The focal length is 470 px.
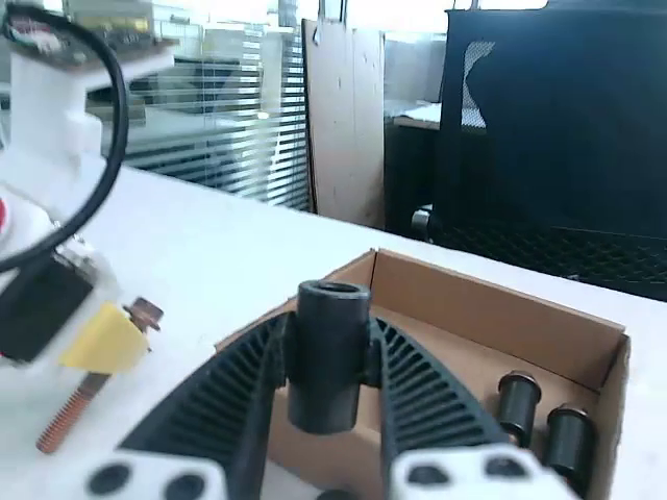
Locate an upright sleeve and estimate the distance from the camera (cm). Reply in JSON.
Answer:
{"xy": [330, 365], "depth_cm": 12.0}

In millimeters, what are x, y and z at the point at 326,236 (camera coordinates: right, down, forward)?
(-18, -13, 469)

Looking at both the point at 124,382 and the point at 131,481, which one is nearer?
the point at 131,481

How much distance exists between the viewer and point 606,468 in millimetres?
170

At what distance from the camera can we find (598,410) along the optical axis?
0.234 m

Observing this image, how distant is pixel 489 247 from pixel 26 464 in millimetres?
634

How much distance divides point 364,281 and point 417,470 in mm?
233

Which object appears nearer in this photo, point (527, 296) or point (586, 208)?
point (527, 296)

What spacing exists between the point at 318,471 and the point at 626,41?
0.614 metres

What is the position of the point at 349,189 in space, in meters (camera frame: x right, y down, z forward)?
(0.013, -0.150, 1.148)

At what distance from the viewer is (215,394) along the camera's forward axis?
0.310 ft

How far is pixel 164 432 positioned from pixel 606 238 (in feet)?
2.245

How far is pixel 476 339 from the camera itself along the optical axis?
29.0 centimetres

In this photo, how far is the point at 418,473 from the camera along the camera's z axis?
73 millimetres

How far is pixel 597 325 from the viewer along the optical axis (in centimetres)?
24.8

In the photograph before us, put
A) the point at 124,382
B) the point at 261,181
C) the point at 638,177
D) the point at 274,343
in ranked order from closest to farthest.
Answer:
the point at 274,343 → the point at 124,382 → the point at 638,177 → the point at 261,181

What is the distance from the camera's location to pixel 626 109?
588 millimetres

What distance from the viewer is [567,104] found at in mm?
613
